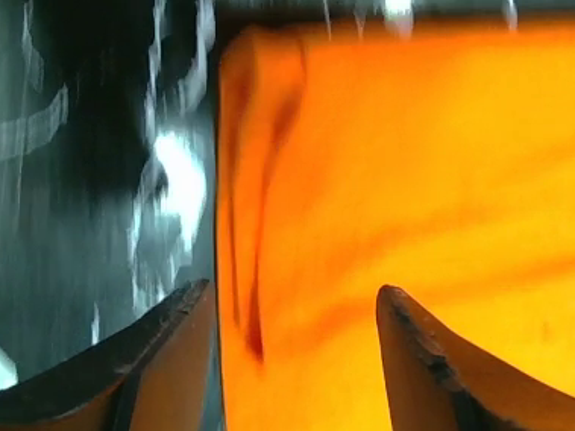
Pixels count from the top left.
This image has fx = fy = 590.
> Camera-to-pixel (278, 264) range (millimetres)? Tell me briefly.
Close to 192 millimetres.
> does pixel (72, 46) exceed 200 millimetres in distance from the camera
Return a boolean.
false
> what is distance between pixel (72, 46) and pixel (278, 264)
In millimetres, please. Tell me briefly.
Close to 91 millimetres.
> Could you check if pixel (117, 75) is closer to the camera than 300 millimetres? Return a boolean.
true
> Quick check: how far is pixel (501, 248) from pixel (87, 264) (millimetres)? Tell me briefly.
About 150 millimetres.
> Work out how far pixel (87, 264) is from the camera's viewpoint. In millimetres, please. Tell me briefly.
Roughly 168 millimetres from the viewpoint.
